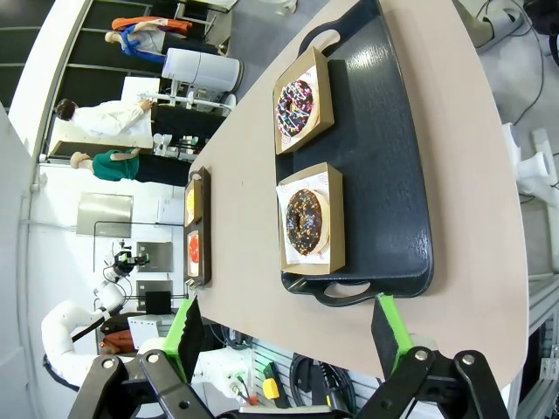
(1) What's the range from the camera to the surface at (485, 383) (m)? Reply in plain English.
Solution: It's 0.07m away.
(2) If I'm looking through this camera, how far away is the surface at (414, 297) (m)? Reply in plain English.
Solution: Estimated at 0.29m.
(3) the depth at the surface at (499, 401) (m)? Reply in plain English.
Solution: 0.06m or so.
(4) Depth estimate for the surface at (62, 63), please. [m] Reply in plain English.
Solution: 3.64m, roughly.
